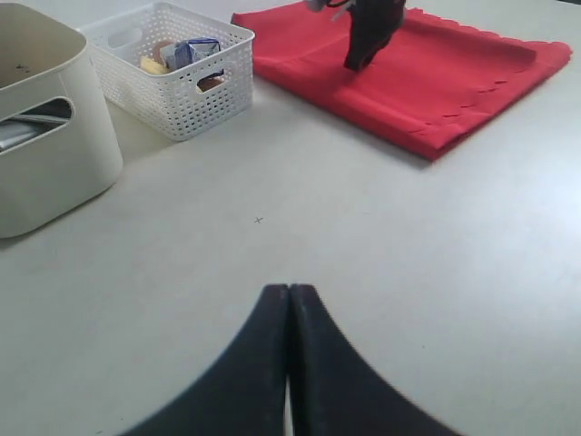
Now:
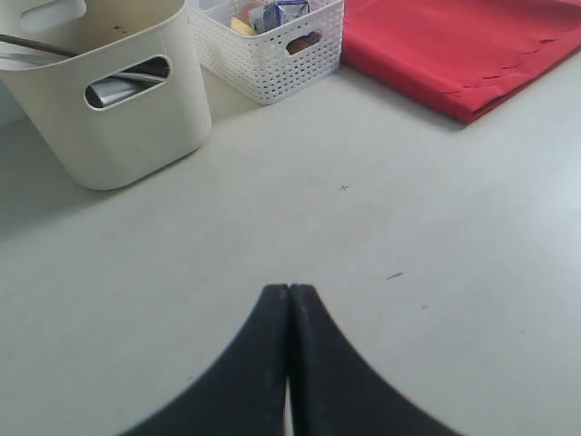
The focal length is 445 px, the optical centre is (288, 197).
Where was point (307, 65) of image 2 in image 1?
[220, 102]
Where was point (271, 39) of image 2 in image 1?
[181, 77]
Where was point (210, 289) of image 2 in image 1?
[121, 336]
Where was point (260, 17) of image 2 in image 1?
[171, 55]
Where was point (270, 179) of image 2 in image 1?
[185, 216]
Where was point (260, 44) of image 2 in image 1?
[170, 83]
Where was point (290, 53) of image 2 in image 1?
[202, 90]
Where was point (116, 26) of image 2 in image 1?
[18, 66]
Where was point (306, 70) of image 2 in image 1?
[219, 106]
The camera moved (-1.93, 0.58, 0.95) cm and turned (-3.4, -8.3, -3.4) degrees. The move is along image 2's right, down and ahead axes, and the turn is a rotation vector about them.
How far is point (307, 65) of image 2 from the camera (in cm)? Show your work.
In image 1: (220, 102)
Lens distortion: small
With the camera's turn undone = (220, 102) rotated by (3.4, 8.3, 3.4) degrees = (291, 73)
Shift in x = 291 - 307 = -16 px
Pixels from centre = 291 - 288 = 3 px
Depth = (focal length * move right - pixels from centre * move ahead) / shift = (445 * (-1.93) - 3 * 0.95) / (-16) = (-858.85 - 2.85) / (-16) = -861.7 / (-16) = 53.9 cm
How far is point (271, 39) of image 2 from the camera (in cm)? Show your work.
In image 1: (181, 77)
Lens distortion: small
With the camera's turn undone = (181, 77) rotated by (3.4, 8.3, 3.4) degrees = (254, 47)
Shift in x = 254 - 271 = -17 px
Pixels from centre = 254 - 288 = -34 px
Depth = (focal length * move right - pixels from centre * move ahead) / shift = (445 * (-1.93) - (-34) * 0.95) / (-17) = (-858.85 - (-32.3)) / (-17) = -826.55 / (-17) = 48.6 cm
